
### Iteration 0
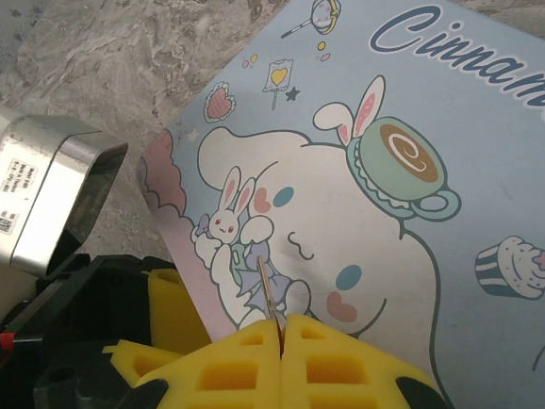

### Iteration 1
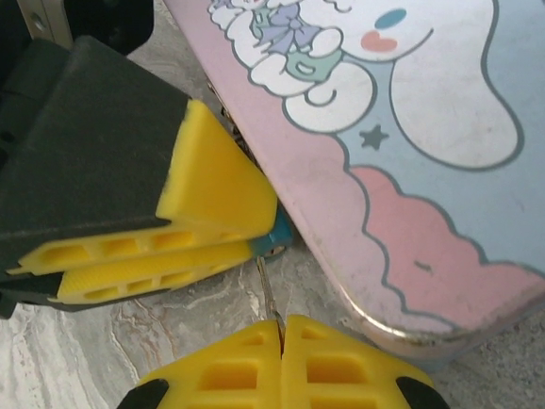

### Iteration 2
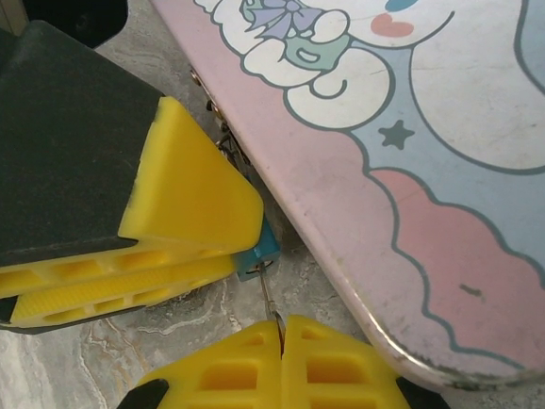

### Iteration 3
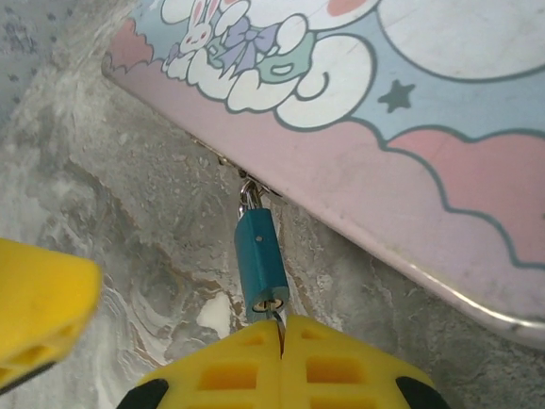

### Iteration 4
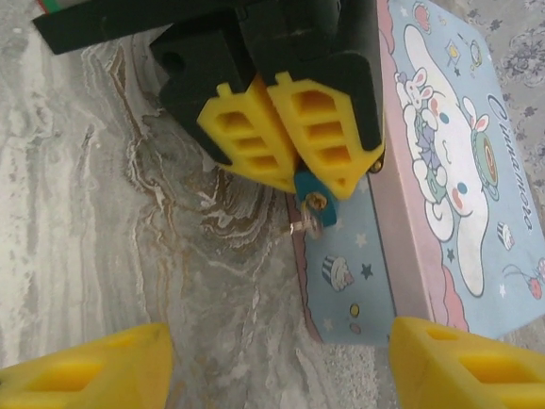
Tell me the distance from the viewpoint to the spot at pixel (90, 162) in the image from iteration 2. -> 7.0 centimetres.
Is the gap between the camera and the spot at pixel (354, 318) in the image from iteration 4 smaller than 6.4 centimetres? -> No.
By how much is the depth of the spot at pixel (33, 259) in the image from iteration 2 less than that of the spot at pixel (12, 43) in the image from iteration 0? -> 50.5 centimetres.
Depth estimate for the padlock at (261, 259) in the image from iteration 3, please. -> 9.5 centimetres.
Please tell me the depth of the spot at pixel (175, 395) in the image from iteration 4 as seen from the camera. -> 14.7 centimetres.
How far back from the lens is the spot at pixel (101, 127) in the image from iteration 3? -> 31.6 centimetres.
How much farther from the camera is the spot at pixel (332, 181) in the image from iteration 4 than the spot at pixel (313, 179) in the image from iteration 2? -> 5.2 centimetres.
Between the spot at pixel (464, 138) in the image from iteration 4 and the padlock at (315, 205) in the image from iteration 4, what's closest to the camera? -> The padlock at (315, 205) in the image from iteration 4.
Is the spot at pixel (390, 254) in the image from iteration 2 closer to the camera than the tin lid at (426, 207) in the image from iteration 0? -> Yes.
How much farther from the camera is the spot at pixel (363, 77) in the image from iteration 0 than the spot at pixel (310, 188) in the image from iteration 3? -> 5.7 centimetres.
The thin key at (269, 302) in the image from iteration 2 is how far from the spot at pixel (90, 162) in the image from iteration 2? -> 8.5 centimetres.
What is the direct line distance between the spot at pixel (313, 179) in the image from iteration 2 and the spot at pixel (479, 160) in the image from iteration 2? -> 3.1 centimetres.
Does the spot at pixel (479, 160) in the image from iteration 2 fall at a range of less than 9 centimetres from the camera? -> Yes.
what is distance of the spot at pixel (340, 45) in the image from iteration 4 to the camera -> 8.0 centimetres.
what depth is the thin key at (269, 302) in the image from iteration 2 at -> 13.5 centimetres.
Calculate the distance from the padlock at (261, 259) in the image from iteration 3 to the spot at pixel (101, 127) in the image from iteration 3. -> 27.6 centimetres.
